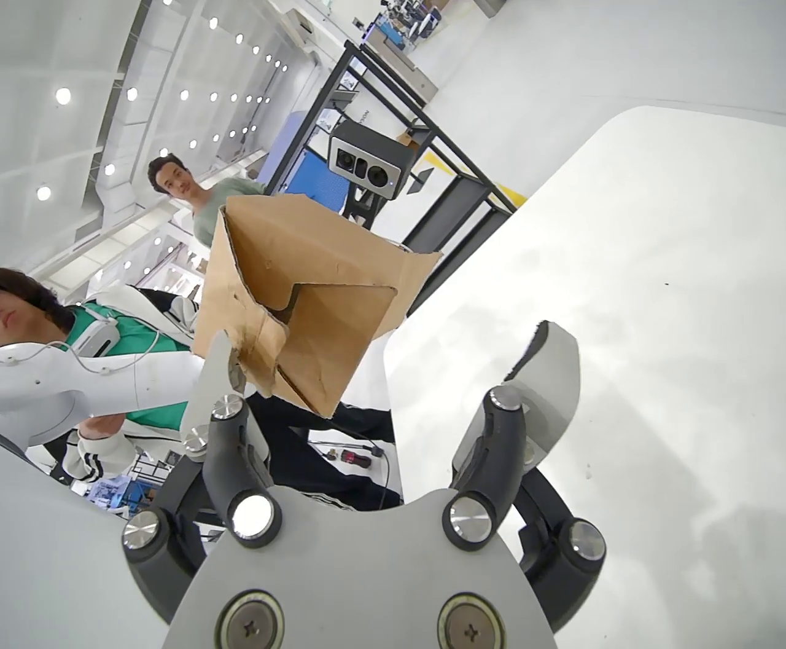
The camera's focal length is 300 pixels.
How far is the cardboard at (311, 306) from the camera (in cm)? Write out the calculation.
True span ~ 8.6 cm
Edges: (208, 263), (378, 335)
Apparent span = sqrt((378 - 208)**2 + (335 - 263)**2) = 185 px
Depth = focal length * true span / apparent span = 300 * 8.6 / 185 = 13.9 cm
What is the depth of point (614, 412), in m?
0.260
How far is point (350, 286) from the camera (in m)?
0.127
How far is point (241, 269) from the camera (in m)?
0.138
